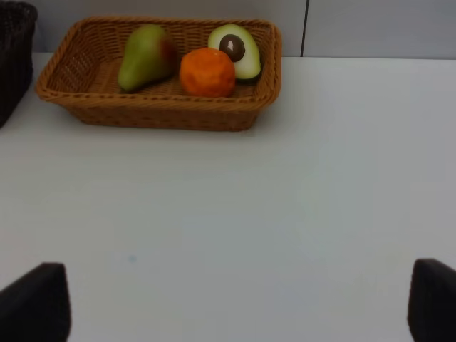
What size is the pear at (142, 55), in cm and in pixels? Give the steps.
Actual size ≈ 7.5 cm
Opposite edges: (121, 65), (172, 43)
Size in pixels = √((172 - 121)² + (65 - 43)²) = 56 px
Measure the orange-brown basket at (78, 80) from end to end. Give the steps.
Actual size ≈ 29.6 cm
Opposite edges: (43, 70), (281, 76)
Size in pixels = √((281 - 43)² + (76 - 70)²) = 238 px
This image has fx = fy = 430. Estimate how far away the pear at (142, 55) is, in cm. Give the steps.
Distance = focal length · actual size / size in pixels = 430 · 7.5 / 56 = 57.6 cm
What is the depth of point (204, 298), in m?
0.404
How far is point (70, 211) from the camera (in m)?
0.480
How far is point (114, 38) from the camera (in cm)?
63.6
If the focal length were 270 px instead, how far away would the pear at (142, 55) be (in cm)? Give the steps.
Distance = focal length · actual size / size in pixels = 270 · 7.5 / 56 = 36.2 cm
